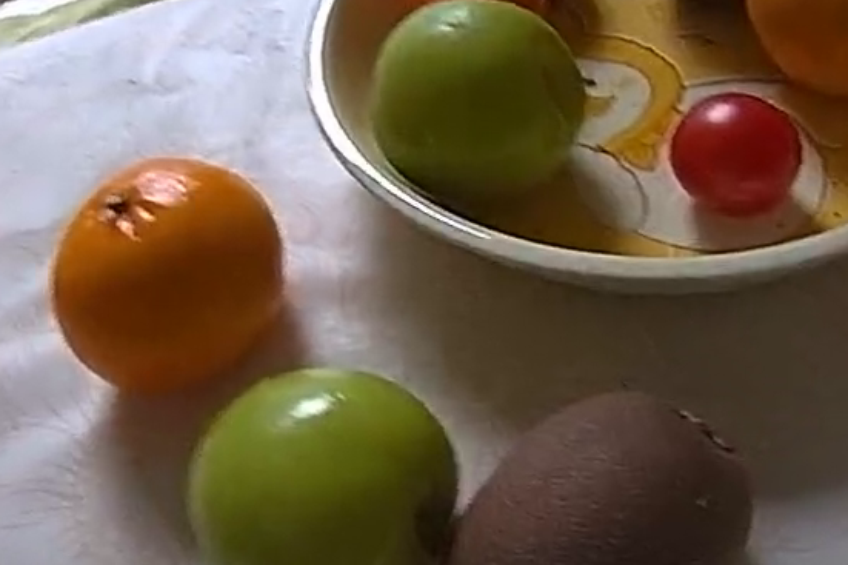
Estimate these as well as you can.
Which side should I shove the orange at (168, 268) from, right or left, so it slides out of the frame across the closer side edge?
Right

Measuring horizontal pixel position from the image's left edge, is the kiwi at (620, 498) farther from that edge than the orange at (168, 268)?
Yes

